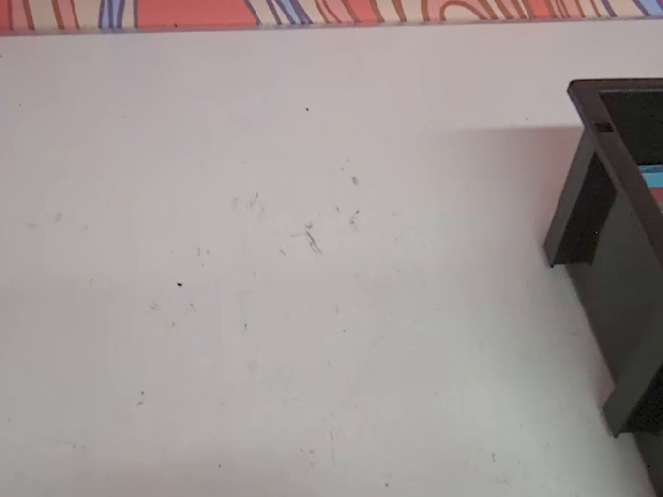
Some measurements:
pixel x=366, y=33 camera distance - 49.1 centimetres
depth of pixel x=400, y=15 - 53.4 centimetres
camera range to pixel x=422, y=182 - 37.8 centimetres
pixel x=48, y=443 or pixel x=96, y=114 in front - pixel x=48, y=443
nearer of pixel x=415, y=490 and pixel x=129, y=311 - pixel x=415, y=490
d(pixel x=129, y=311, pixel x=366, y=33) - 28.1 centimetres
